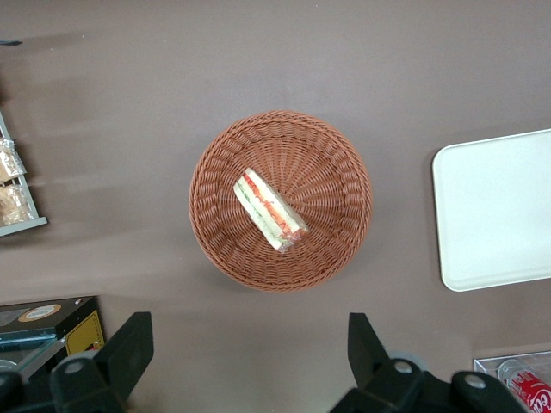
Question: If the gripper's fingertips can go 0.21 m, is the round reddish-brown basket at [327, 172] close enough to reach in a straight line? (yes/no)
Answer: No

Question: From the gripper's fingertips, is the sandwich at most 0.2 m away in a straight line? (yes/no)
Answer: No

